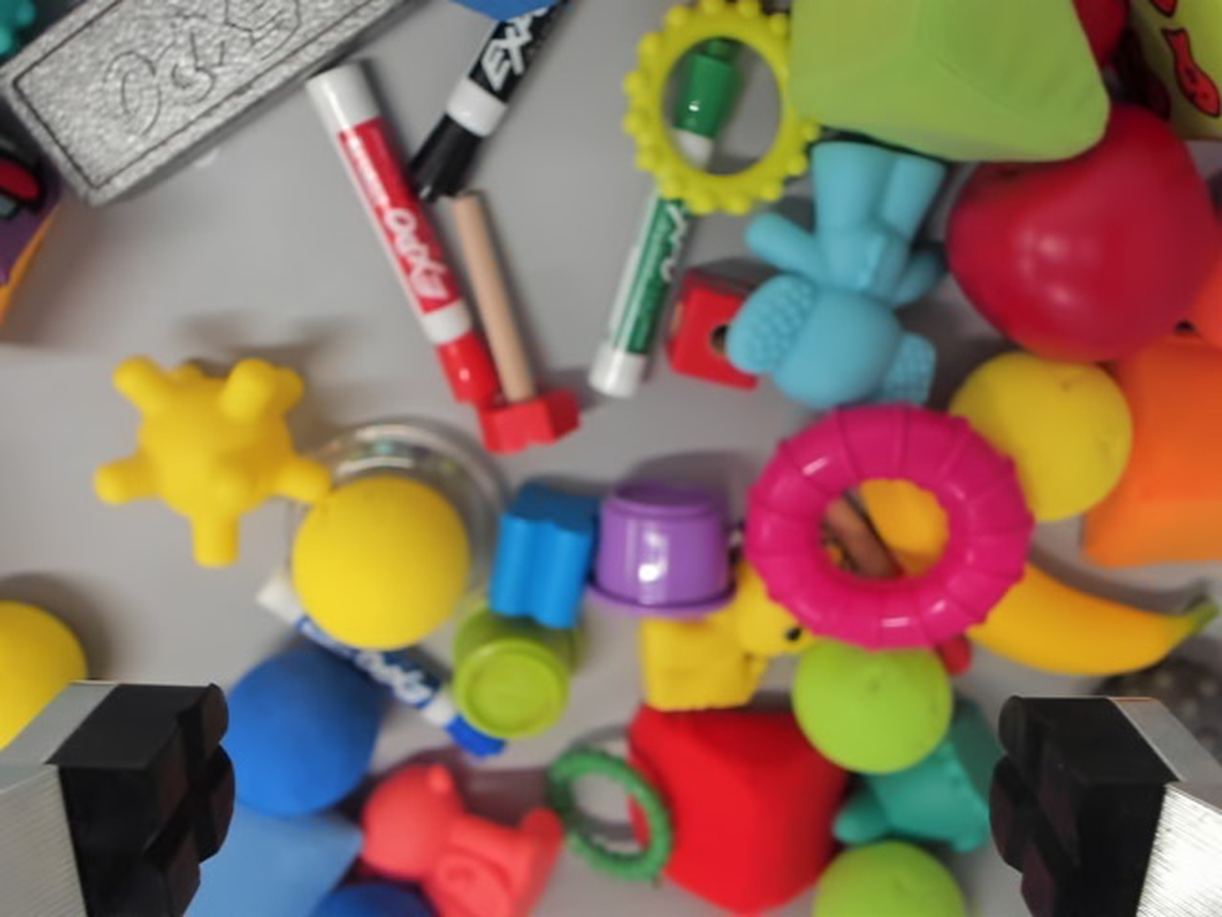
Q1. Report the longest visible dimension of the blue block seen at <545, 554>.
(A) 1.7cm
(B) 5.1cm
(C) 1.0cm
(D) 3.0cm
A1. B

Q2. I need to know which of the yellow ball and the red block seen at <736, 803> is farther from the camera.
(A) the red block
(B) the yellow ball
A2. A

Q3. Determine the physical width of the purple cup seen at <663, 545>.
(A) 4.7cm
(B) 13.6cm
(C) 23.1cm
(D) 8.0cm
A3. A

Q4. dist the yellow spiky toy seen at <207, 449> to the lime cup seen at <510, 673>?
(A) 13.9cm
(B) 5.1cm
(C) 8.4cm
A4. A

Q5. Is the yellow ball more than 9cm in width?
(A) No
(B) Yes
A5. A

Q6. I'm curious how wide the blue block seen at <545, 554> is.
(A) 2.4cm
(B) 3.6cm
A6. B

